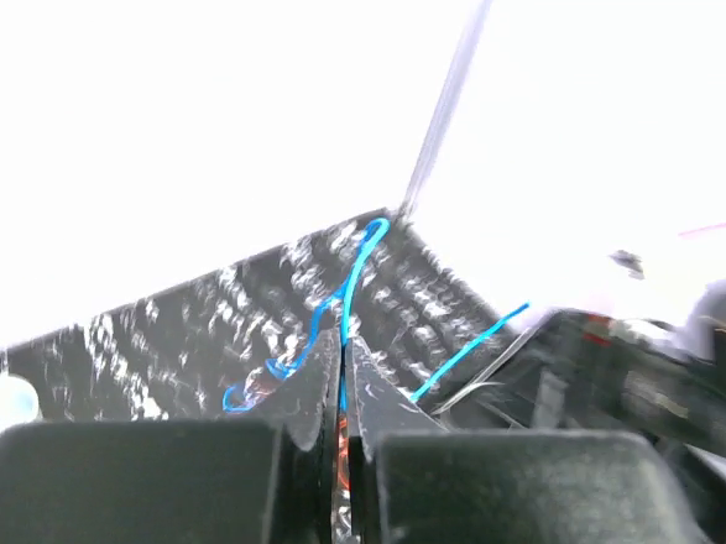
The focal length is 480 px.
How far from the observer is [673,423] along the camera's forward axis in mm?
336

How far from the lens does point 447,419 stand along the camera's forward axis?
0.269ft

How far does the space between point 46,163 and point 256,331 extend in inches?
14.27

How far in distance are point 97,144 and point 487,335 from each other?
0.649 metres

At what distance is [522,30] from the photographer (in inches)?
28.35

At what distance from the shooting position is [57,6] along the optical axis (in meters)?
0.416

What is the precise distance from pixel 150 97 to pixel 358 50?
290mm

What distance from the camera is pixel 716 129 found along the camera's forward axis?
581 mm

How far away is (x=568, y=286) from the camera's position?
81.6 cm

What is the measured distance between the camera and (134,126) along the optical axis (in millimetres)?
540

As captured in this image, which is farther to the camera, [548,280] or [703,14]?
[548,280]

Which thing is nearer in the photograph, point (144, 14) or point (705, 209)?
point (144, 14)

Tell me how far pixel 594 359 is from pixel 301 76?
496 millimetres

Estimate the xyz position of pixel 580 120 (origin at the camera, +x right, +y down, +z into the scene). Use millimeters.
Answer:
(314, -218, 703)

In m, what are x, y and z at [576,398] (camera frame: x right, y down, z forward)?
(0.166, 0.098, 0.373)

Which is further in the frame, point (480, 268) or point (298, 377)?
point (480, 268)

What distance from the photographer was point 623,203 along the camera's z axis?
695 millimetres
